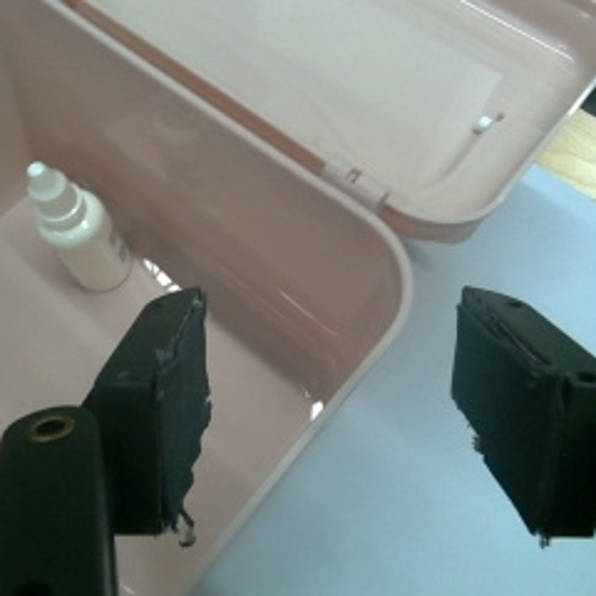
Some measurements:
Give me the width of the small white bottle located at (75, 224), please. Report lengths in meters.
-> 0.027 m
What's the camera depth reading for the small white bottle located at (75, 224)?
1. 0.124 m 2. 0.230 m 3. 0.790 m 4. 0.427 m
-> 2
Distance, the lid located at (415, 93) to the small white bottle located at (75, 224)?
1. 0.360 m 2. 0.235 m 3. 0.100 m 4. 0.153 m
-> 4
